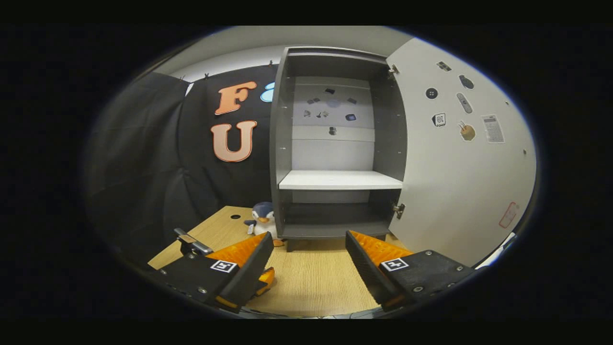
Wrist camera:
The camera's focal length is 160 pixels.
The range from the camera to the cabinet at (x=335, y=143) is 68.1 cm.
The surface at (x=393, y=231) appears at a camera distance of 42.6 cm.
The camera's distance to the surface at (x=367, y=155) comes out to 68.6 cm.
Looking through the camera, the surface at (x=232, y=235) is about 56.3 cm away.
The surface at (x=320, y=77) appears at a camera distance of 62.7 cm.
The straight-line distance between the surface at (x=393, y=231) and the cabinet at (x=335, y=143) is 48.6 cm.
